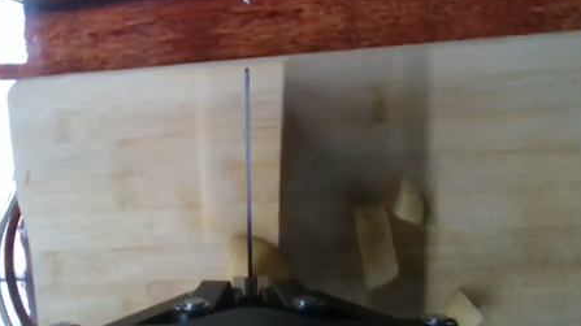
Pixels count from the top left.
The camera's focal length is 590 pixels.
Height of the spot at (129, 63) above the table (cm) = 0.0
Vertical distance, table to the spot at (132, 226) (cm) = 1.7
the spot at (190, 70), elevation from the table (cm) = 1.7
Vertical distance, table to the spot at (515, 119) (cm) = 1.7
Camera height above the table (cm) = 32.9
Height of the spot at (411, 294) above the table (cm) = 1.7
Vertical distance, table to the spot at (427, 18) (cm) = 0.0
